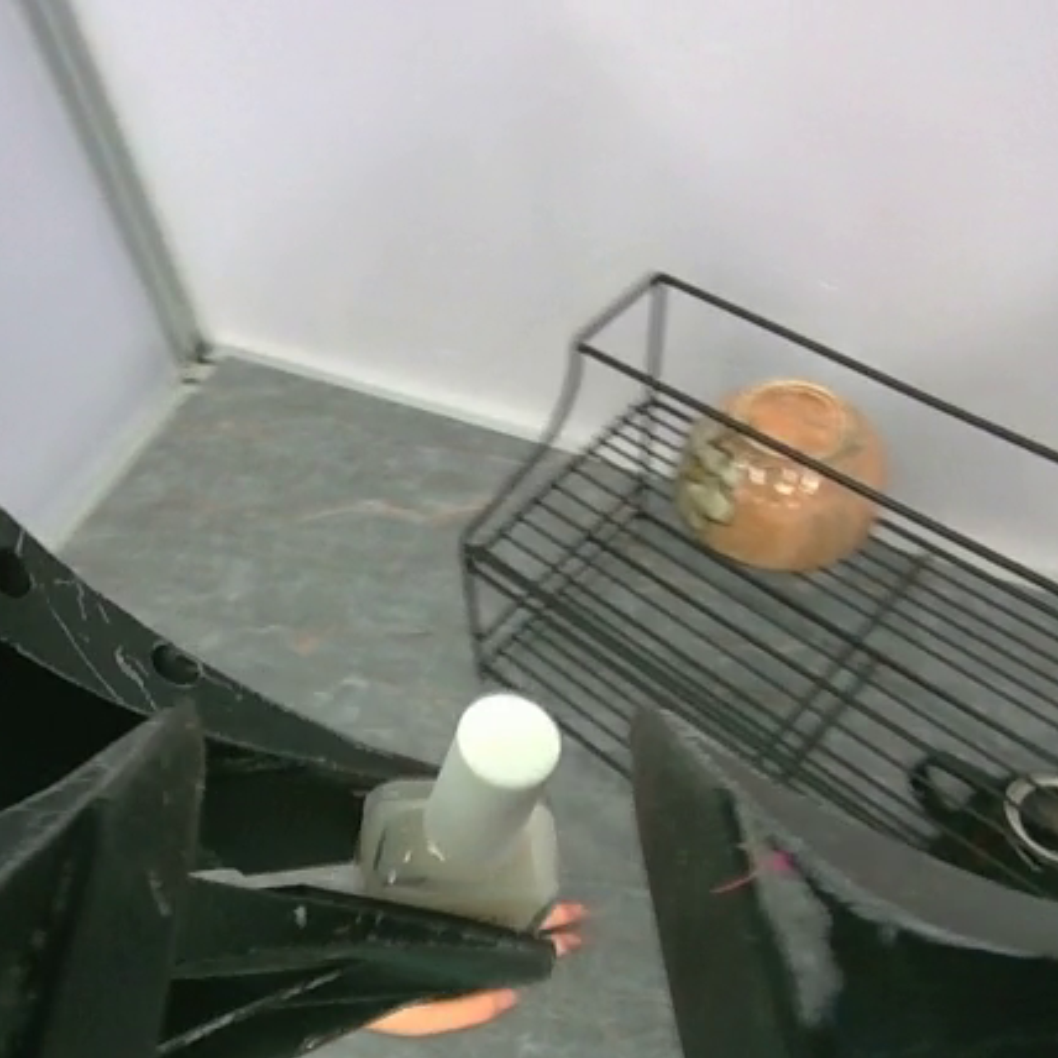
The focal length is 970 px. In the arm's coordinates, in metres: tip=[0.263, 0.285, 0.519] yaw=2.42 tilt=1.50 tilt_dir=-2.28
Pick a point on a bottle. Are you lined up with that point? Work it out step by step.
Bottle: at (463, 841)
Spot straight below the gripper: (434, 790)
Gap right in the image: about 0.006 m
Gap up in the image: about -0.010 m
Image right, in the arm's axes = (cos(yaw), sin(yaw)) = (cos(2.42), sin(2.42)) = (-0.751, 0.661)
Image up, in the arm's axes = (-sin(yaw), cos(yaw)) = (-0.661, -0.751)
Move = gap right * image right + gap up * image up = 0.006 * (-0.751, 0.661) + (-0.010) * (-0.661, -0.751) = (0.002, 0.011) m
New position = tip + move = (0.263, 0.285) + (0.002, 0.011) = (0.265, 0.296) m
Length of the move = sqrt(0.002^2 + 0.011^2) = 0.011 m
Lined up (within 0.02 m)? 0.011 < 0.02, so yes
